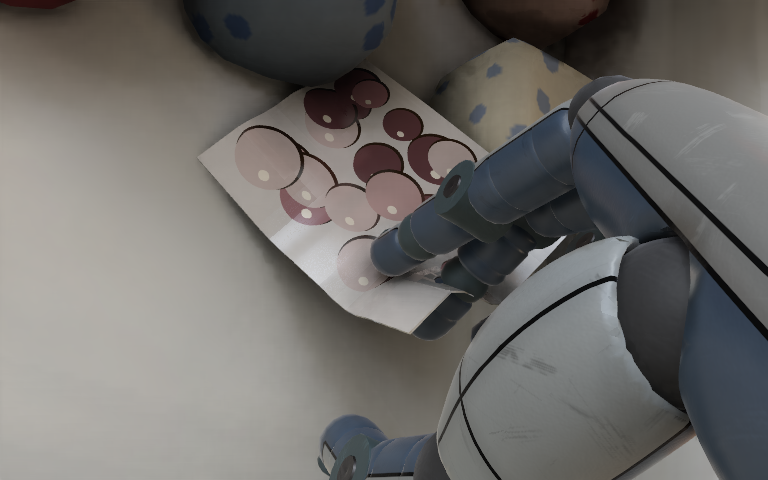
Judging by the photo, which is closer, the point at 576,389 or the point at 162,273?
the point at 576,389

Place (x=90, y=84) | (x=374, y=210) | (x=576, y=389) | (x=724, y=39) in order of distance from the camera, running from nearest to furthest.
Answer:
(x=576, y=389), (x=90, y=84), (x=374, y=210), (x=724, y=39)

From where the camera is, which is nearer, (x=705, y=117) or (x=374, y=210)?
(x=705, y=117)

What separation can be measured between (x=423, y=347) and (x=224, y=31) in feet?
0.42

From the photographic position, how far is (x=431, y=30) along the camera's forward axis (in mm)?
276

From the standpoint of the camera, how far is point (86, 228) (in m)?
0.17

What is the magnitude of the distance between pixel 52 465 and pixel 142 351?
3.5cm

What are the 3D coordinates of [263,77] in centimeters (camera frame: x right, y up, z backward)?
(-4.1, 5.5, -21.9)

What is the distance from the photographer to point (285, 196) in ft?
0.68

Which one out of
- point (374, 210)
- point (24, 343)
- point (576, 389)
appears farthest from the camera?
point (374, 210)

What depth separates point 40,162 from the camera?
0.17 metres

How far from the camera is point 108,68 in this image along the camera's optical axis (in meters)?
0.19

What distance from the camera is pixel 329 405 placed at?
21.0cm

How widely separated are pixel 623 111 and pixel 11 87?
0.15m

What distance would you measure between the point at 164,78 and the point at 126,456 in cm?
11.0

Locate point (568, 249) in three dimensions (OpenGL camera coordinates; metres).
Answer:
(0.052, -0.003, -0.181)

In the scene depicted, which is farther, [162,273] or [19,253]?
[162,273]

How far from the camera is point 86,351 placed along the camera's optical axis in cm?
16.9

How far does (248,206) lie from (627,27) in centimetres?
20.9

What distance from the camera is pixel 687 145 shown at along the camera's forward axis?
8.8cm

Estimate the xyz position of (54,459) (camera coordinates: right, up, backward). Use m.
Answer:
(-0.082, -0.054, -0.160)

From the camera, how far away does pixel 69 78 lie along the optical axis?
7.09 inches

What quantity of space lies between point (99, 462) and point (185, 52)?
123mm
